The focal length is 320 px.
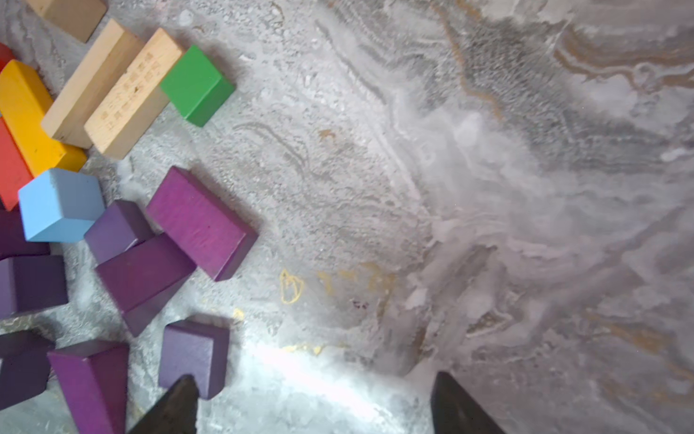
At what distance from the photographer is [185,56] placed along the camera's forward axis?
165mm

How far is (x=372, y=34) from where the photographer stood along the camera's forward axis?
16.3cm

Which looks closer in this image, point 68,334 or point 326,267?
point 326,267

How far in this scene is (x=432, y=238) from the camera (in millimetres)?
151

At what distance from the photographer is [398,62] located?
6.29 inches

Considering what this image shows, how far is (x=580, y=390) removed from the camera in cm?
13.8

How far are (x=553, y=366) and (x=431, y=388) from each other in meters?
0.05

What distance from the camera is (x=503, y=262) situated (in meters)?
0.14

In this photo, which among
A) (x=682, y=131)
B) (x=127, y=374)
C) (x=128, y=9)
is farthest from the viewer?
(x=128, y=9)

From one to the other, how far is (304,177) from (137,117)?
108mm

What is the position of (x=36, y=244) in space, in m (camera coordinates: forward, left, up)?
(0.183, 0.202, -0.017)

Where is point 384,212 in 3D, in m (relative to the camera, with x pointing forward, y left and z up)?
(0.156, -0.017, 0.002)

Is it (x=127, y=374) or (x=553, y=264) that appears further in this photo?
(x=127, y=374)

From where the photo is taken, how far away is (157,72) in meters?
0.17

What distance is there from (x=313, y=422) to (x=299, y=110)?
146 mm

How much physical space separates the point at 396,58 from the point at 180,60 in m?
0.12

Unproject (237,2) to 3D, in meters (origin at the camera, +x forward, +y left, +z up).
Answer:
(0.179, 0.065, 0.118)

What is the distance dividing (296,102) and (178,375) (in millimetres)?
145

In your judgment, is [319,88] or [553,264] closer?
[553,264]

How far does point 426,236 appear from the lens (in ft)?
0.50

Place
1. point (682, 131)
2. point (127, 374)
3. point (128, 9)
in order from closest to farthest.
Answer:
point (682, 131), point (127, 374), point (128, 9)

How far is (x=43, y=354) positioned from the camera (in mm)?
179

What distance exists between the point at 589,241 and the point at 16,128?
328 mm
